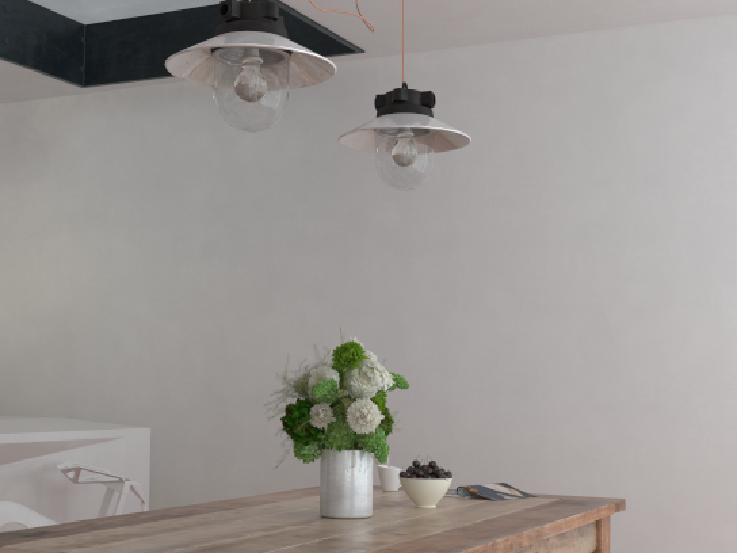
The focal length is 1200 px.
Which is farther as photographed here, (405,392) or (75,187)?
(75,187)

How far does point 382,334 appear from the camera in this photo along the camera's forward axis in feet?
17.1

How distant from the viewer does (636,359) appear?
472cm

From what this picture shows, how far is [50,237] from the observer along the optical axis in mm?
6038

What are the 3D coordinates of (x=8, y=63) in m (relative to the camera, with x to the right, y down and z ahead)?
(-1.63, -0.97, 5.46)

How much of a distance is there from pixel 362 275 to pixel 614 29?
4.81 feet

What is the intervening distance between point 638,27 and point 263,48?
2670 millimetres

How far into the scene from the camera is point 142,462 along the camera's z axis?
503 centimetres

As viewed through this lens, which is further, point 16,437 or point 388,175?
point 16,437

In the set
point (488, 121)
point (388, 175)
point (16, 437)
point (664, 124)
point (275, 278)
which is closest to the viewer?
point (388, 175)

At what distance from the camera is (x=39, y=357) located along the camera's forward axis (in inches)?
236

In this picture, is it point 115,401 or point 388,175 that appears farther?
point 115,401

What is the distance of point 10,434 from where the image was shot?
431 centimetres

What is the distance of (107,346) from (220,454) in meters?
0.83

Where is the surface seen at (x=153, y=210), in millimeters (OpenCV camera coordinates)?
(-1035, -315, 5779)

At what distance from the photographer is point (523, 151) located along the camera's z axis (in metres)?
5.00

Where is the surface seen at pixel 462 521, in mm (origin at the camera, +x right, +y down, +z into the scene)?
(228, 592, 2894)

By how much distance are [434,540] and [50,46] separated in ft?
12.7

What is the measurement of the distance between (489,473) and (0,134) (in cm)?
315

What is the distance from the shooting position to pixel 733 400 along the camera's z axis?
14.9ft

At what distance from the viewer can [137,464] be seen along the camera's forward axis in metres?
4.99

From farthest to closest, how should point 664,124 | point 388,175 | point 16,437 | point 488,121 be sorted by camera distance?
point 488,121 > point 664,124 > point 16,437 > point 388,175

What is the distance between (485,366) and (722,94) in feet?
4.65
